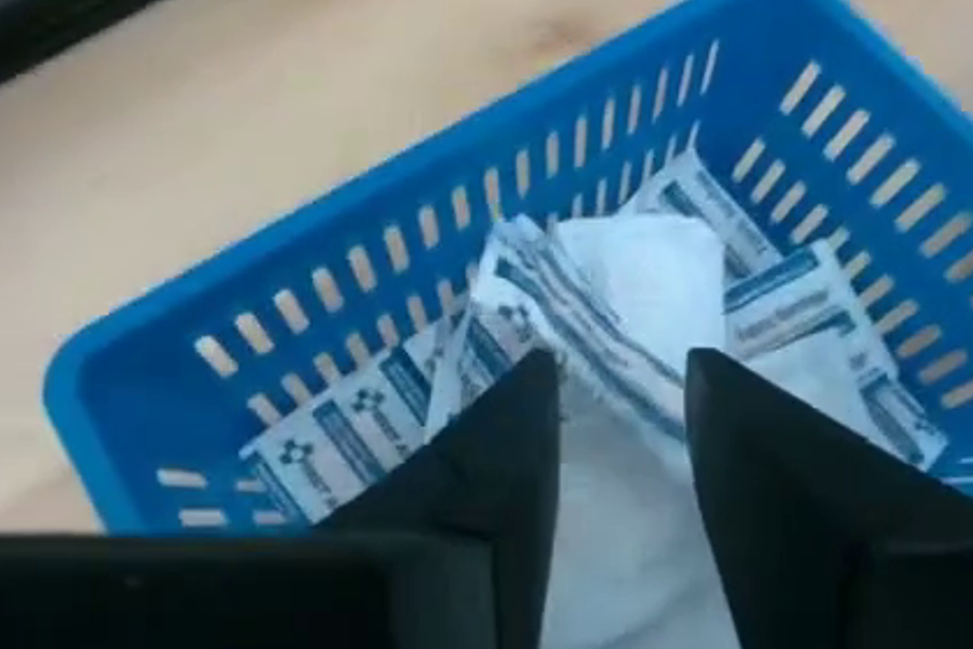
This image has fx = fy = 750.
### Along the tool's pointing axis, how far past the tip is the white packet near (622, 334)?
0.03 m ahead.

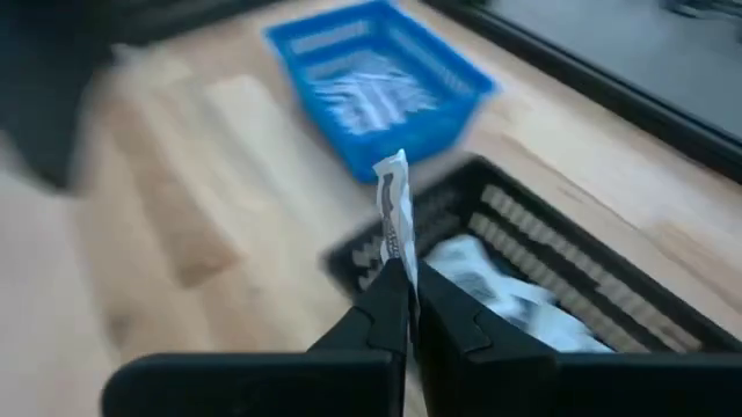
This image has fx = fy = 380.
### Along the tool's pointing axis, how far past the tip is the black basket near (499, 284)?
0.09 m ahead.

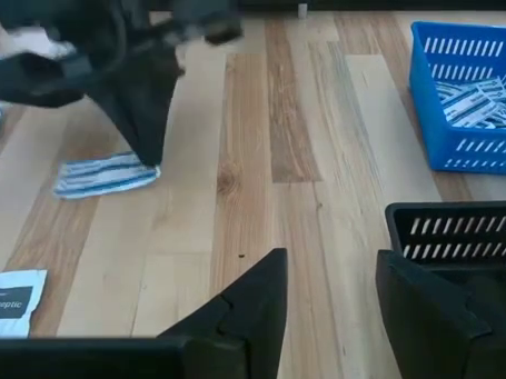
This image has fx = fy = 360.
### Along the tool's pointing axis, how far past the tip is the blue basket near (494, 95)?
0.26 m ahead.

